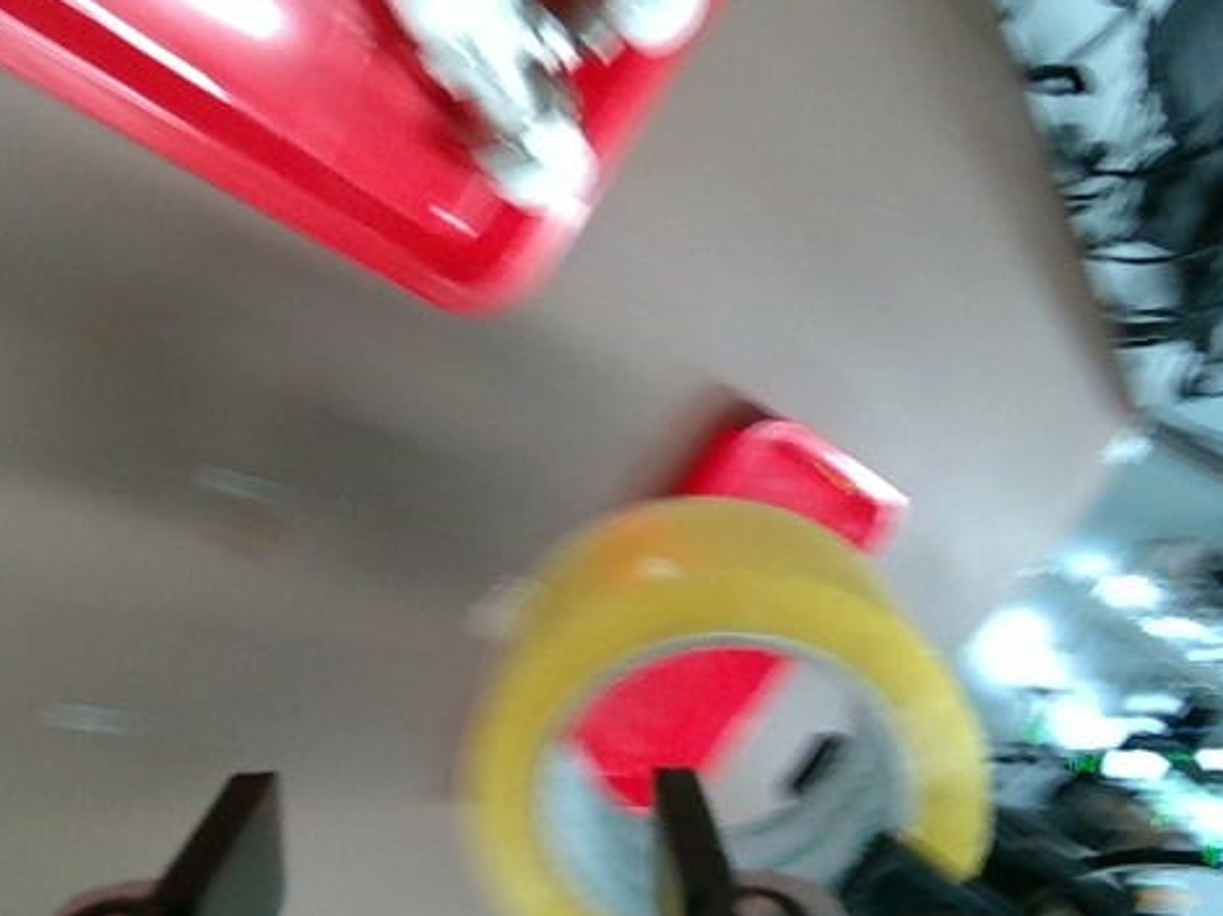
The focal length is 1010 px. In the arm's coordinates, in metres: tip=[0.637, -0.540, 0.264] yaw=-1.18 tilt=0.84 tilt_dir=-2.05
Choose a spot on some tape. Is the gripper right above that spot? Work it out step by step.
Tape: at (670, 573)
Going straight down, the gripper lands at: (24, 211)
Error right in the image ≈ 0.084 m
Error up in the image ≈ -0.032 m
Image right, in the arm's axes = (cos(yaw), sin(yaw)) = (cos(-1.18), sin(-1.18)) = (0.381, -0.925)
Image up, in the arm's axes = (-sin(yaw), cos(yaw)) = (0.925, 0.381)
Move = error right × image right + error up × image up = 0.084 × (0.381, -0.925) + (-0.032) × (0.925, 0.381) = (0.002, -0.090) m
Goal = tip + move = (0.637, -0.540) + (0.002, -0.090) = (0.639, -0.630) m
Distance to move = √(0.002² + (-0.090)²) = 0.090 m
Lined up (within 0.02 m)? 0.090 ≥ 0.02, so no
